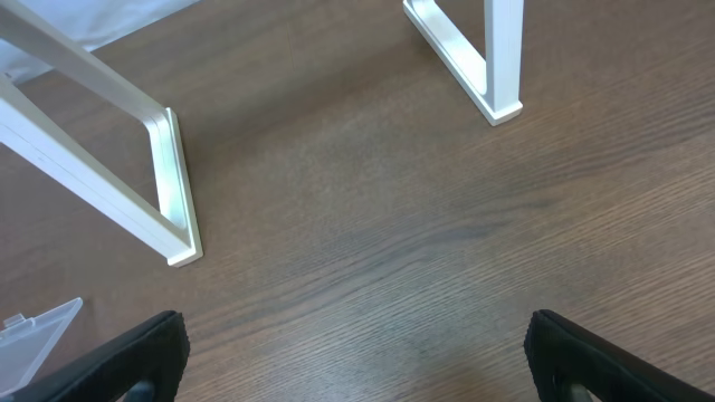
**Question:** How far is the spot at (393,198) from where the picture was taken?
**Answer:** Approximately 289 mm

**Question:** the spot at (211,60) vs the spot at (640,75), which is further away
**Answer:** The spot at (211,60)

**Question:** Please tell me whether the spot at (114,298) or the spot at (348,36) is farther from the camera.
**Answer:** The spot at (348,36)

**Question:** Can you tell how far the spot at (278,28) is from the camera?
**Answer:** Approximately 400 mm

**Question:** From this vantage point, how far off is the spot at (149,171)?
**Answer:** Approximately 353 mm

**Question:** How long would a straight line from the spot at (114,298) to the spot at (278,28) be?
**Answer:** Approximately 312 mm

